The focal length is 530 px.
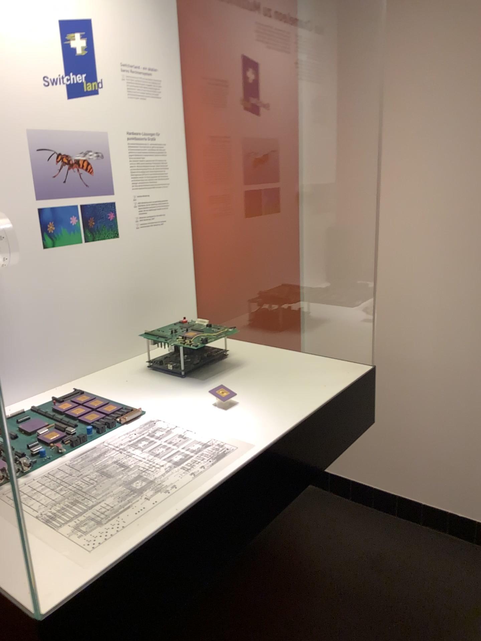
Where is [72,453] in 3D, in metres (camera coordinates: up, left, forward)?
(-0.22, 0.26, 0.83)

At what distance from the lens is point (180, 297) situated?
1573 mm

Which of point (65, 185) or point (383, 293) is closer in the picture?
point (65, 185)

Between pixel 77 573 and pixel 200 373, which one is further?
pixel 200 373

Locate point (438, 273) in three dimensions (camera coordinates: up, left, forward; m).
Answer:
(0.14, -0.68, 1.82)

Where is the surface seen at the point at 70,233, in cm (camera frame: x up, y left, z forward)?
(18, 38, 120)

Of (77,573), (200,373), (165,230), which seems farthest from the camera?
(165,230)

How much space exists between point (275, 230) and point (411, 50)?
0.73m

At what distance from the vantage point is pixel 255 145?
181cm

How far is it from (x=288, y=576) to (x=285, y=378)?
3.21 ft

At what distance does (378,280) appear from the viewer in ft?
6.43

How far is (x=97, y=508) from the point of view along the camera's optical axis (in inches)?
30.7

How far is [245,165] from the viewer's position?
1781 mm

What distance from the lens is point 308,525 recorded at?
6.82ft

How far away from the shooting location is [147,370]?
1340 mm

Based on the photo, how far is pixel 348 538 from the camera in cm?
201

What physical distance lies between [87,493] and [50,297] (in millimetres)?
522

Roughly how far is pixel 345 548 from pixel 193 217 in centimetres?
132

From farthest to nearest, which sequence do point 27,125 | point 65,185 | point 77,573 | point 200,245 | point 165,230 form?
point 200,245, point 165,230, point 65,185, point 27,125, point 77,573

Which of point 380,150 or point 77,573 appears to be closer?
point 77,573

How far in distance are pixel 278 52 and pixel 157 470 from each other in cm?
153

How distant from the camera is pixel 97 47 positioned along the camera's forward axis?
3.99 ft

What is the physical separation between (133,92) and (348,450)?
63.1 inches
